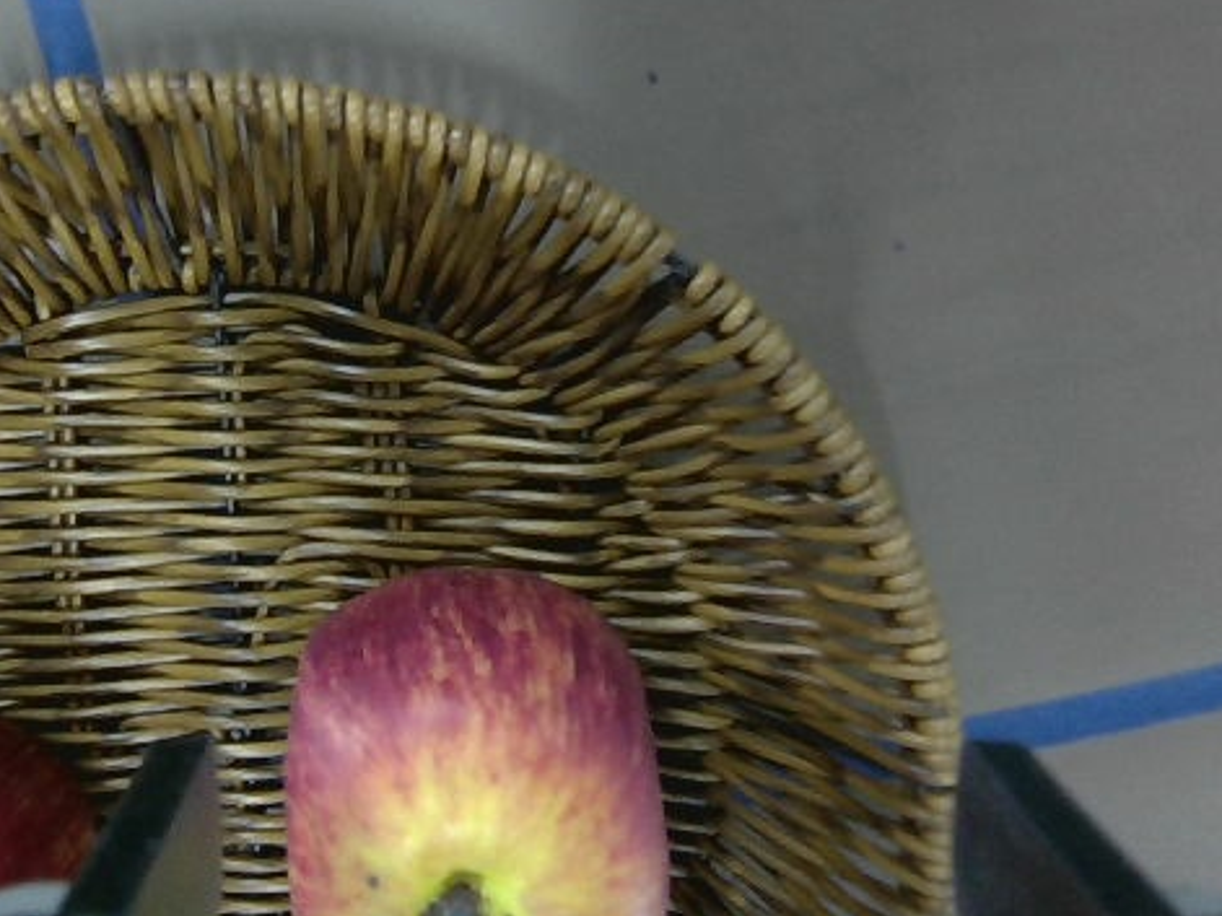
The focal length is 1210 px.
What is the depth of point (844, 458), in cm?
19.8
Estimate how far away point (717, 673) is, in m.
0.243
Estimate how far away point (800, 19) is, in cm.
22.0
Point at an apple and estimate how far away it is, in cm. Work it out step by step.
Location: (473, 787)
Edges: (286, 784), (657, 784)
Size in the image = 657 - 286 = 371 px
True size ≈ 6.1 cm
Distance from the camera = focal length * true size / size in the image = 1210 * 6.1 / 371 = 19.9 cm
